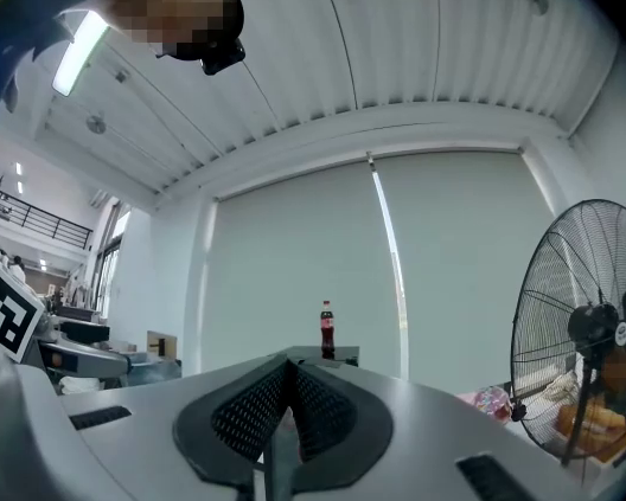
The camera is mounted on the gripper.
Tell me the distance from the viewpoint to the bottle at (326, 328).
755 mm.

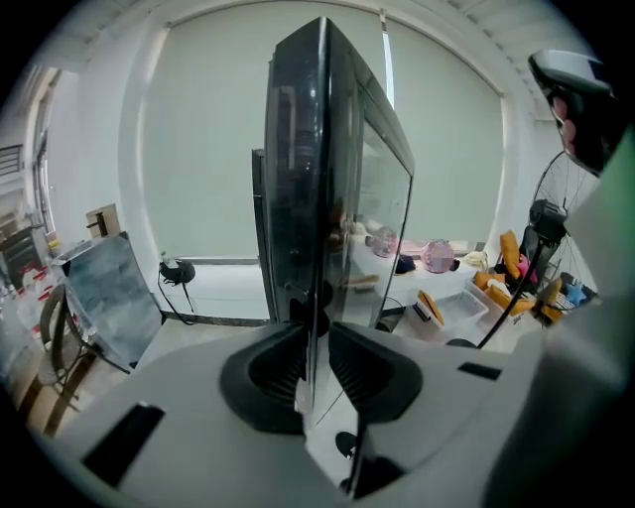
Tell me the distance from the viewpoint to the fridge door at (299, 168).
81 mm.

